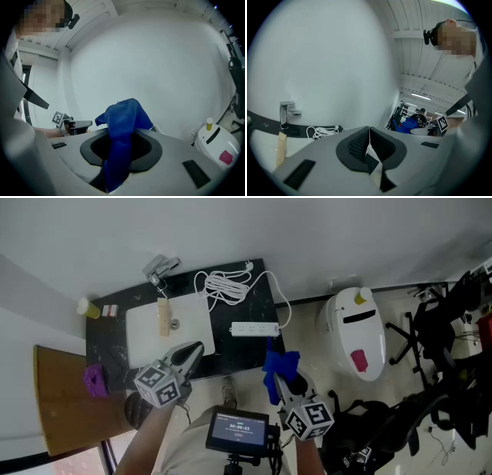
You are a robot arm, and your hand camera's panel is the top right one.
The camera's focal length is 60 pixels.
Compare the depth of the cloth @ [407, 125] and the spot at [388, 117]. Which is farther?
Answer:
Of the cloth @ [407, 125] and the spot at [388, 117], the camera is farther from the spot at [388, 117].
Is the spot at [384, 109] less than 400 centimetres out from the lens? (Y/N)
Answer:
Y
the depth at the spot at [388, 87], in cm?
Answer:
The range from the camera to the spot at [388, 87] is 211.6 centimetres.
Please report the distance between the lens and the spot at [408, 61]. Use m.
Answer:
From the lens, the spot at [408, 61] is about 2.020 metres away.
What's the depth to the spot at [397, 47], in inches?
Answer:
Measured from the camera, the spot at [397, 47] is 64.7 inches away.
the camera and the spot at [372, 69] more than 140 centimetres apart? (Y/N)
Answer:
N
